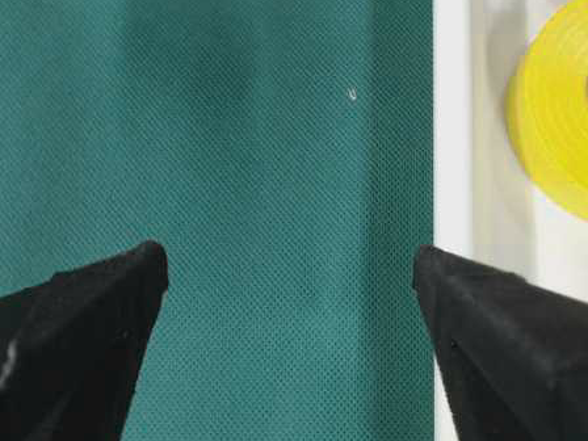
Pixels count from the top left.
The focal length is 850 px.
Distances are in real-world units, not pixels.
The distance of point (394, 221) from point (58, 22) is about 12 centimetres.
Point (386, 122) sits 27 centimetres from the camera.
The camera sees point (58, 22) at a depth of 27 centimetres.
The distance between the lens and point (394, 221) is 26 centimetres.
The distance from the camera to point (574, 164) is 24 centimetres.
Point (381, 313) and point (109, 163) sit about 9 centimetres from each other.
